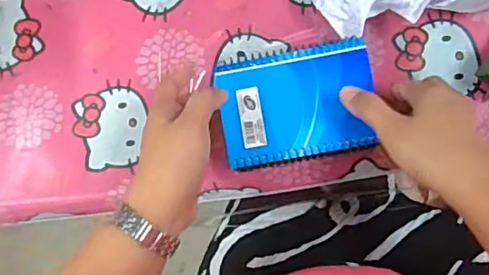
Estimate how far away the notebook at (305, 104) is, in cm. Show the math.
Edge pixels: (220, 118), (373, 89)
Real span ≈ 13.3 cm
Span in pixels = √((373 − 220)² + (118 − 89)²) = 156 px
Focal length ≈ 540 px
Distance from the camera = focal length × real span ÷ span in pixels = 540 × 13.3 ÷ 156 = 46.0 cm
